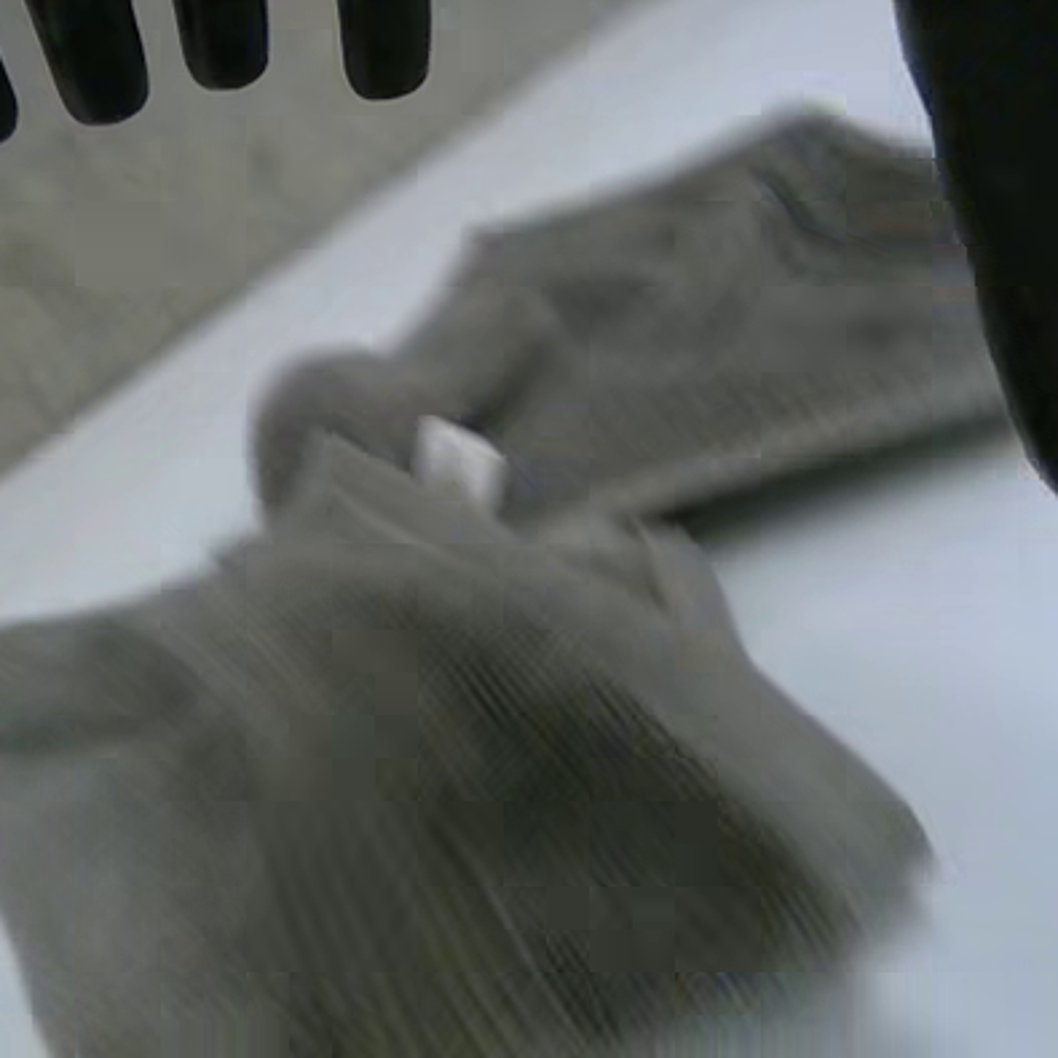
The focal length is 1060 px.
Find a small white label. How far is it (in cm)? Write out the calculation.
Pixel: (456, 462)
Edge pixels: (449, 492), (473, 433)
Size in pixels = sqrt((473 - 449)^2 + (492 - 433)^2) = 64 px
Actual size ≈ 2.0 cm
Distance = focal length * actual size / size in pixels = 1060 * 2.0 / 64 = 33.1 cm
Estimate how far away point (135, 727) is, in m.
0.30
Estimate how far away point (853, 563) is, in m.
0.29
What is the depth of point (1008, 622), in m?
0.25
